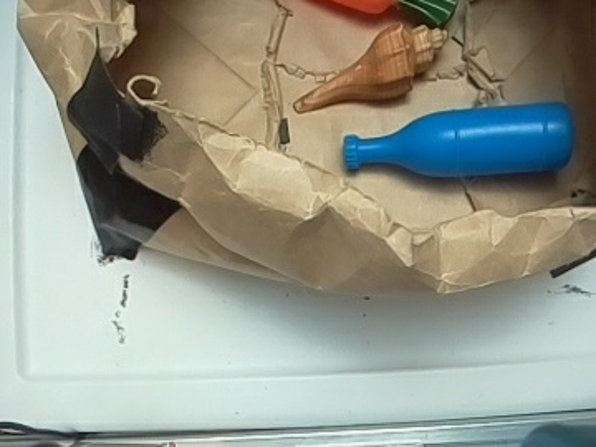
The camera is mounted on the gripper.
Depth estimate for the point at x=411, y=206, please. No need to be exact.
276 millimetres
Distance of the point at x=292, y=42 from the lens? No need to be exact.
300 millimetres
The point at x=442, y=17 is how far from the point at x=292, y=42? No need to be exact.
80 millimetres
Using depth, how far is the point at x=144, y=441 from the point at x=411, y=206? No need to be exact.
182 millimetres
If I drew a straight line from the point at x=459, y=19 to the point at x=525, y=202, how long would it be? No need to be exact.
105 millimetres
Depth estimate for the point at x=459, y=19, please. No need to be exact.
301 millimetres
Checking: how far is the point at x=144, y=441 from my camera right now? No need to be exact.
271 millimetres
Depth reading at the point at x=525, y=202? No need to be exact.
276 millimetres
